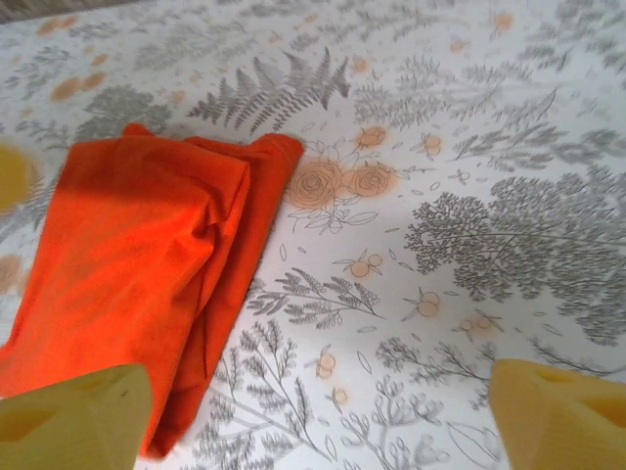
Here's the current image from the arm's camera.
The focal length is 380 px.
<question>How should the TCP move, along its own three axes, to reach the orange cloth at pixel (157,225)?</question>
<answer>Left 102 millimeters, down 27 millimeters, forward 156 millimeters</answer>
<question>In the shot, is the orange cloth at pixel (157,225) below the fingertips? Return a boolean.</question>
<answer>False</answer>
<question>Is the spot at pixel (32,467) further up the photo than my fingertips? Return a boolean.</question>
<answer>False</answer>
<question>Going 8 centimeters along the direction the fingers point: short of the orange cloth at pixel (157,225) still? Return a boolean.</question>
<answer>True</answer>
